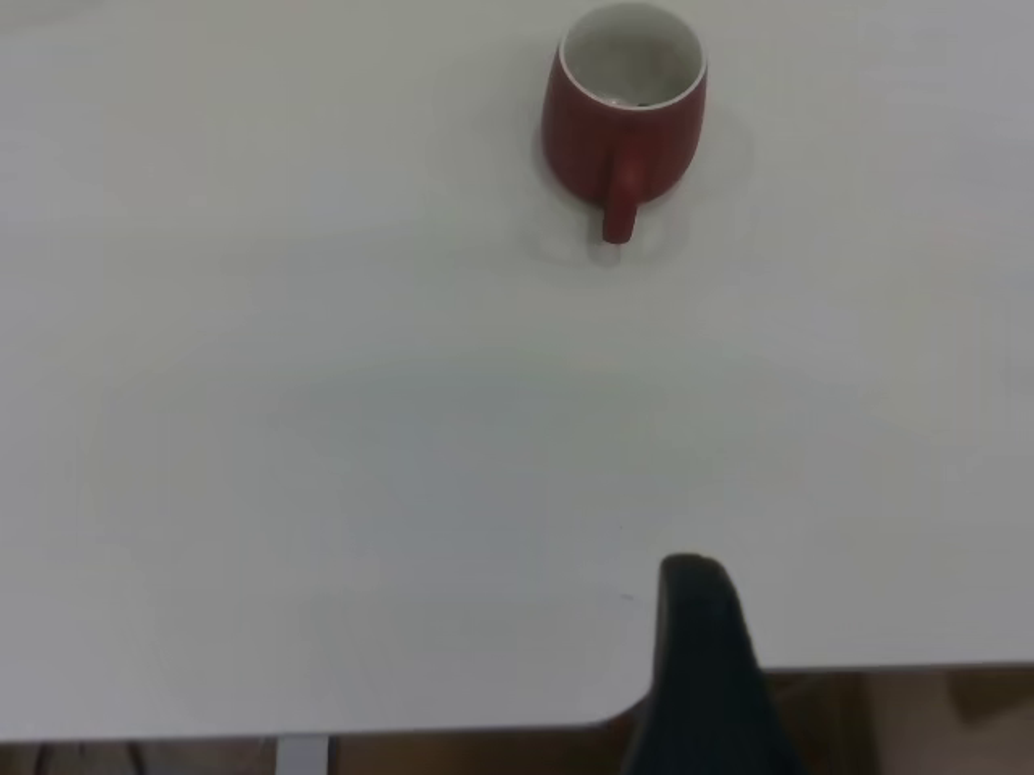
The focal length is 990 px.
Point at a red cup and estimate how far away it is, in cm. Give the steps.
Location: (624, 118)
Edges: (542, 106), (698, 137)
Size in pixels = sqrt((698 - 542)^2 + (137 - 106)^2) = 159 px
Actual size: about 8.9 cm
Depth = focal length * actual size / size in pixels = 990 * 8.9 / 159 = 55.4 cm
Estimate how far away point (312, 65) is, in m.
0.627
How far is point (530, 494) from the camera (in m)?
0.522
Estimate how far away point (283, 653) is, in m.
0.488
